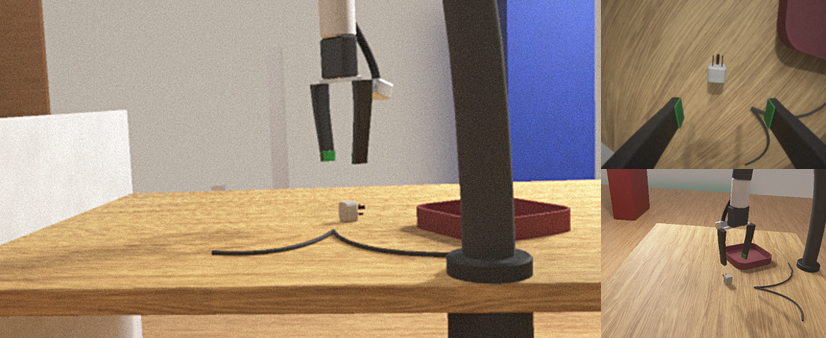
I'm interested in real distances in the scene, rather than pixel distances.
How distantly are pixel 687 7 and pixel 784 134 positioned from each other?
0.196m

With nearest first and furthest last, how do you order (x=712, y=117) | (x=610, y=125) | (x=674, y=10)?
(x=674, y=10) → (x=712, y=117) → (x=610, y=125)

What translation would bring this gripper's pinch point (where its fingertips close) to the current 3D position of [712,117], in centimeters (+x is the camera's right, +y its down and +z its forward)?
(-1.2, 3.9, 11.7)

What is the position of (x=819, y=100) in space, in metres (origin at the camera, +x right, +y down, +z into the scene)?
(0.235, 0.037, 0.204)

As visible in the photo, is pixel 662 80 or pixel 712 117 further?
pixel 712 117

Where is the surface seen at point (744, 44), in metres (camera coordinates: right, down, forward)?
(0.046, -0.060, 0.176)

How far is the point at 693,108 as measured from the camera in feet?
0.728

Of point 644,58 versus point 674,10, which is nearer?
point 674,10

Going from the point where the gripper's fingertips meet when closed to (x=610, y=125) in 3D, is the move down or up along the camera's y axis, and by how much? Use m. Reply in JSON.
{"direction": "down", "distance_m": 0.097}

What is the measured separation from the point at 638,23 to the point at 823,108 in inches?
16.96

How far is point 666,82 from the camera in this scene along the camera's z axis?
0.205 metres

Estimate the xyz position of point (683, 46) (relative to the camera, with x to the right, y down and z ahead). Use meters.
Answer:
(-0.046, -0.059, 0.181)

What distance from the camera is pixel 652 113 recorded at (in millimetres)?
233

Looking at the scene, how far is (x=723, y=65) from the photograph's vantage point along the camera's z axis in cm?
17.5

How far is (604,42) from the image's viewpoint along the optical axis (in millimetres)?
180

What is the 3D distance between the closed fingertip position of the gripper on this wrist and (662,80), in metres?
0.140

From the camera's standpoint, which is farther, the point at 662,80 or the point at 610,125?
the point at 610,125

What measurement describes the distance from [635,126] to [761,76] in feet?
0.994

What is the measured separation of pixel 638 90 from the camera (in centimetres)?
21.5

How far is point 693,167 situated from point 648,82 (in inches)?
10.50

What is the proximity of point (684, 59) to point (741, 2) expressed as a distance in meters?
0.124

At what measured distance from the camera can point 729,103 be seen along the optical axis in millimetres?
214

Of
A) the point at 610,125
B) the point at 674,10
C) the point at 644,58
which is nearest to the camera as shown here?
the point at 674,10

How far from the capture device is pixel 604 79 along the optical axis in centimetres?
21.2

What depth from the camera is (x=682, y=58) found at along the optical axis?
0.620 feet

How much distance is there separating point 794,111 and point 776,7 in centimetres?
20.2
